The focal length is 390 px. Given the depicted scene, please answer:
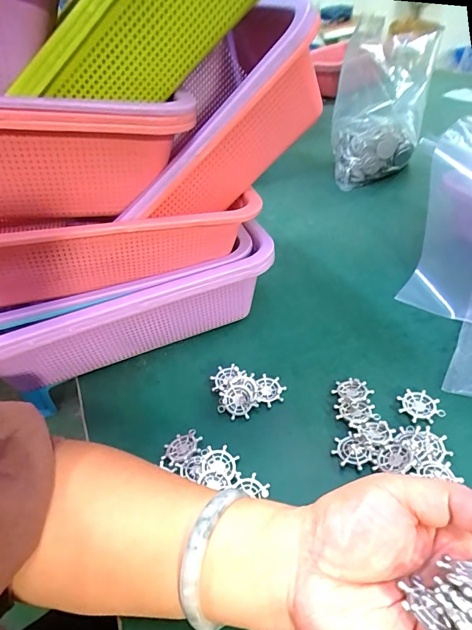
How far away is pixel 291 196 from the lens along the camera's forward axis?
0.676 m

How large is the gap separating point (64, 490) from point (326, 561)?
0.483 feet

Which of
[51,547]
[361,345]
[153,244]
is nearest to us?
[51,547]

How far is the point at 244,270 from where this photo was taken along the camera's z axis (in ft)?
1.167

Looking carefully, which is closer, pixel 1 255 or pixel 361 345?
pixel 1 255

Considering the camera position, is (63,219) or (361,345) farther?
(361,345)

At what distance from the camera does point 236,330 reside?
16.72 inches

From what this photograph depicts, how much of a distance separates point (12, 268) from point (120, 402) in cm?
14.6

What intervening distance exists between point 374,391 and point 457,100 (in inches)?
43.29

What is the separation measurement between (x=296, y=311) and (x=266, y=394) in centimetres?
12.3

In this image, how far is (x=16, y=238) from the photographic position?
267 mm

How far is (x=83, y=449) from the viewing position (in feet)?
0.851

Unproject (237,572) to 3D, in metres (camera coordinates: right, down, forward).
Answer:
(0.001, 0.125, 0.190)

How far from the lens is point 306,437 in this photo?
315 mm

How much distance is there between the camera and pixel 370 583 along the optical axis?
0.576ft

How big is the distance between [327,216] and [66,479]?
1.690 ft

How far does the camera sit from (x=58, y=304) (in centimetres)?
33.4

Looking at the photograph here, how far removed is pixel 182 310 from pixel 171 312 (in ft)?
0.035

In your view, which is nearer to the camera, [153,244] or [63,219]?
[63,219]

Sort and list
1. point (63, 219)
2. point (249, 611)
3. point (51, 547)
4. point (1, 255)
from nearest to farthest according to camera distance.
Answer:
point (249, 611), point (51, 547), point (1, 255), point (63, 219)

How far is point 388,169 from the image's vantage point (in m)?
0.685

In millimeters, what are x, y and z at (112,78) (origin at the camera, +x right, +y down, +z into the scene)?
(-64, -122, 203)

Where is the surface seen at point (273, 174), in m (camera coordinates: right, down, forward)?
(0.073, -0.272, 0.760)
